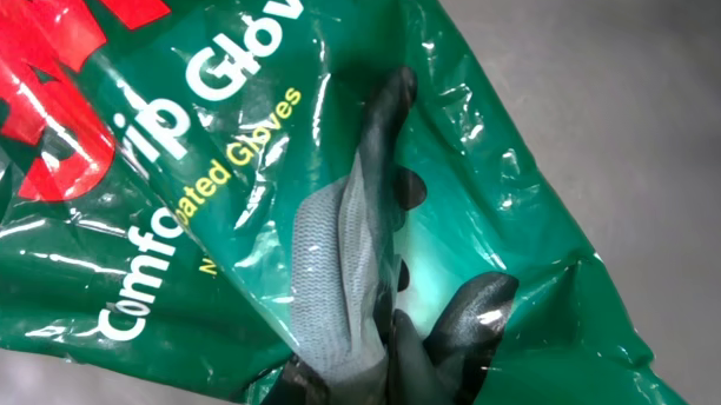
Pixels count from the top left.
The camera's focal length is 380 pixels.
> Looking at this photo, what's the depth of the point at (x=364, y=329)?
That's 73 millimeters.
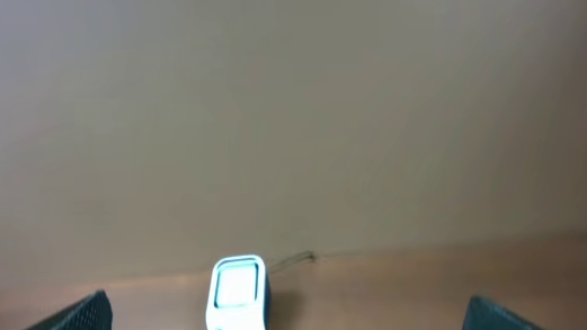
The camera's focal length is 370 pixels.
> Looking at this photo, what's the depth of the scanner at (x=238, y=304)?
That's 549 millimeters.
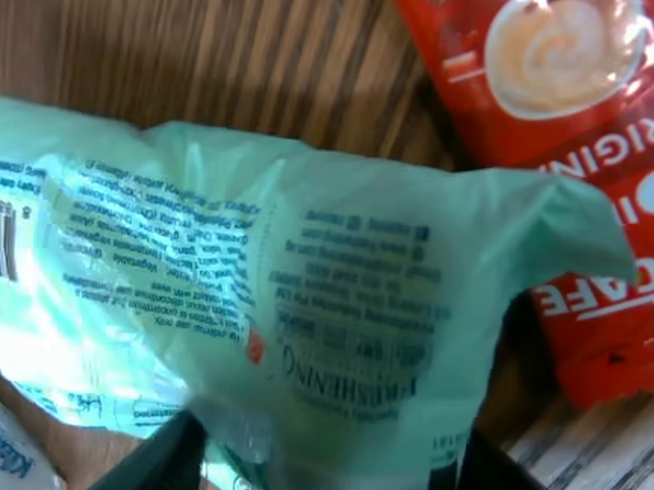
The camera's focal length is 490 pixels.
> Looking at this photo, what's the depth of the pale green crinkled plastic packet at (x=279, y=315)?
That's 71 millimeters.
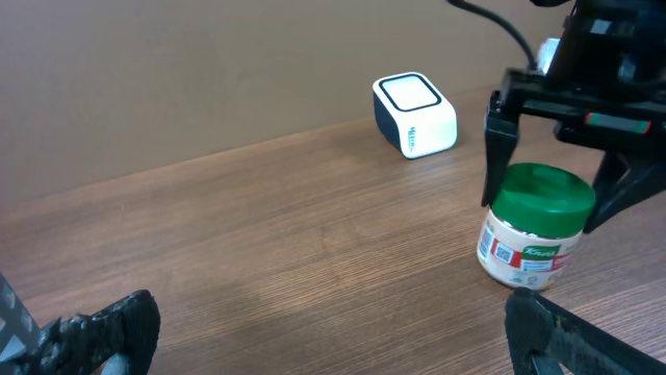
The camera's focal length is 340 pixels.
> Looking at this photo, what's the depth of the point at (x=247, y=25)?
That's 510 millimeters.
